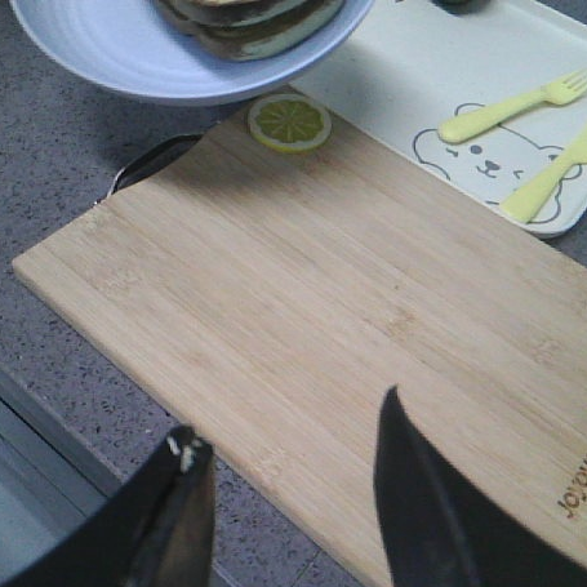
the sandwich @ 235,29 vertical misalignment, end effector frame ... Up 9 cm
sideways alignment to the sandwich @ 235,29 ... Left 3 cm
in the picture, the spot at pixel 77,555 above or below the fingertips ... Below
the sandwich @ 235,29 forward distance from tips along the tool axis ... 31 cm
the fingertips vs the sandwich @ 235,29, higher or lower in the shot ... Lower
